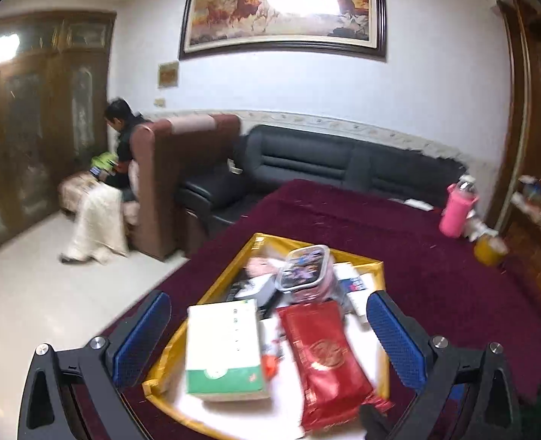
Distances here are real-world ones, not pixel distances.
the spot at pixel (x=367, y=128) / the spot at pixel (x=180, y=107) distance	175.1 cm.
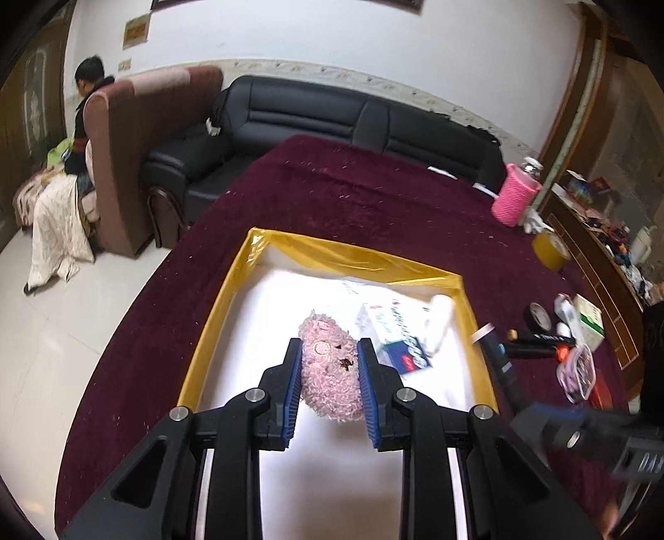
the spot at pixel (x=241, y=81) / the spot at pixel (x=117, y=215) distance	101.1 cm.
